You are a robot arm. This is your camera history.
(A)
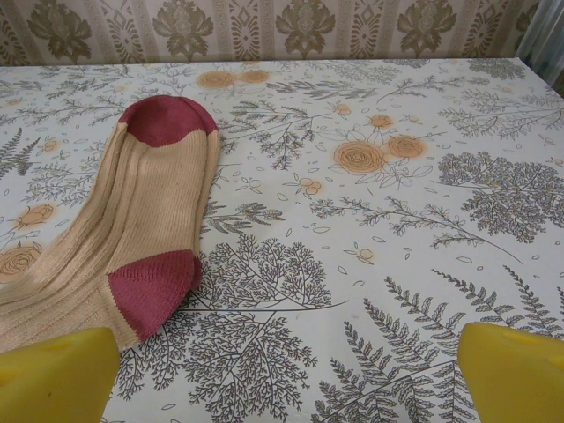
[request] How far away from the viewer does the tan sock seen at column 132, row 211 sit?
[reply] 22.1 centimeters
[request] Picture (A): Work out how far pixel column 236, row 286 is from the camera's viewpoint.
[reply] 19.5 centimeters
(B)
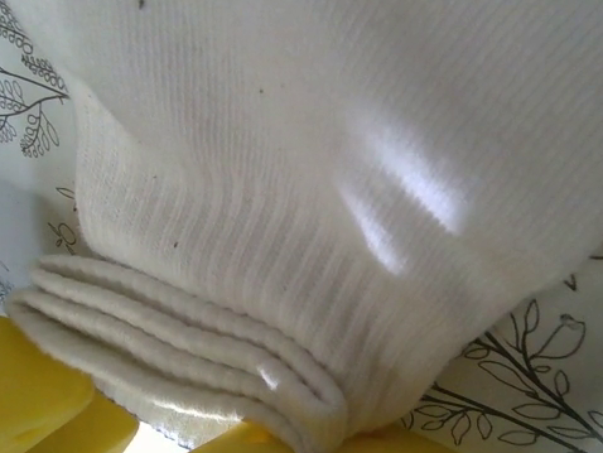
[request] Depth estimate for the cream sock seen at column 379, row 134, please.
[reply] 5.8 centimeters
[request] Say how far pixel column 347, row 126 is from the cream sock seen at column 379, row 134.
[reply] 0.4 centimeters
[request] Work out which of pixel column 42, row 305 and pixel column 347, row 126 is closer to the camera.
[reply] Pixel column 347, row 126
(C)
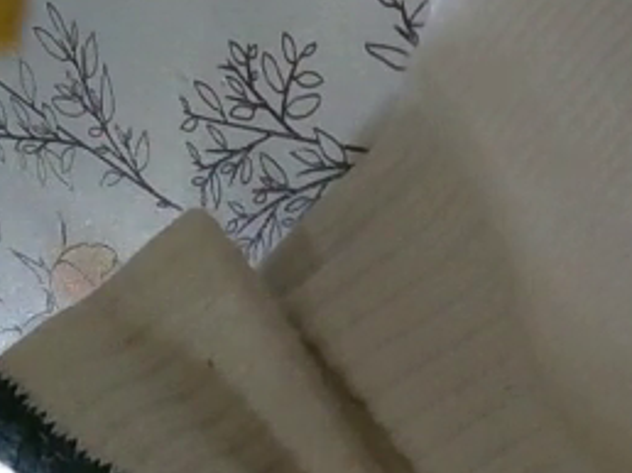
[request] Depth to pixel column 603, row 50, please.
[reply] 7.0 centimeters
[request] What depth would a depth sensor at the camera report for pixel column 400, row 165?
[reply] 8.6 centimeters
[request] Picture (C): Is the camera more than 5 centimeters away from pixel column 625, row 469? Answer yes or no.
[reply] Yes
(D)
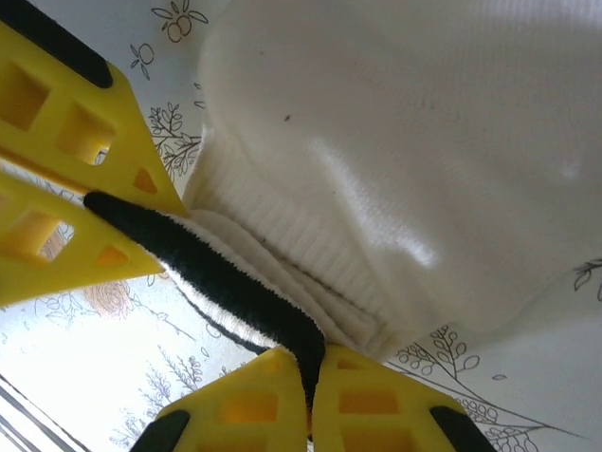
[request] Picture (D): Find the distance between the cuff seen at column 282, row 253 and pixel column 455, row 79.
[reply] 5.4 centimeters
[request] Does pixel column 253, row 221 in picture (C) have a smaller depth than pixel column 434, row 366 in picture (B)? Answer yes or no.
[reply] No
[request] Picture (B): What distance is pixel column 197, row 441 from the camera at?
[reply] 8.7 centimeters
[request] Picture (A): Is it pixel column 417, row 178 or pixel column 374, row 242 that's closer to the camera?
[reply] Pixel column 374, row 242
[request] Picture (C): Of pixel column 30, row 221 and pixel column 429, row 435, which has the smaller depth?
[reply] Pixel column 429, row 435
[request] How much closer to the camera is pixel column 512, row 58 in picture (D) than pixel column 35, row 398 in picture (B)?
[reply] 2.0 centimeters
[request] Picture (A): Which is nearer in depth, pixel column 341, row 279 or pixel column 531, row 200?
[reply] Pixel column 341, row 279
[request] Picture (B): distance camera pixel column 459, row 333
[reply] 6.6 centimeters
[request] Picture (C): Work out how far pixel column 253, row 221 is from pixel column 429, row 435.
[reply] 3.4 centimeters
